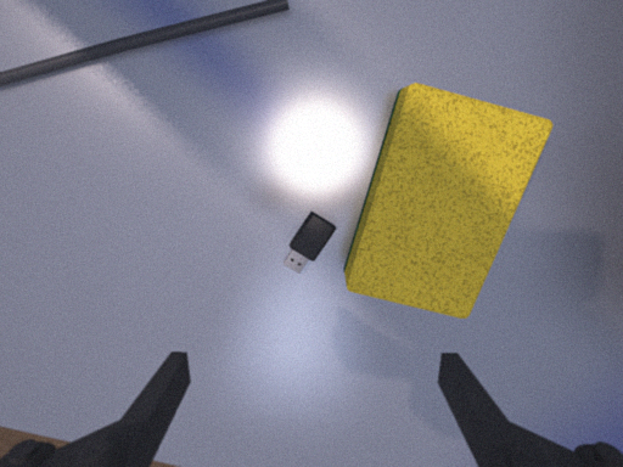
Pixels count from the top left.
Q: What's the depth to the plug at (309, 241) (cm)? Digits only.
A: 21.2
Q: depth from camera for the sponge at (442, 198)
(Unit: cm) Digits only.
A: 18.3
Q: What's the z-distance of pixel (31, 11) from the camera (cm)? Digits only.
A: 18.5
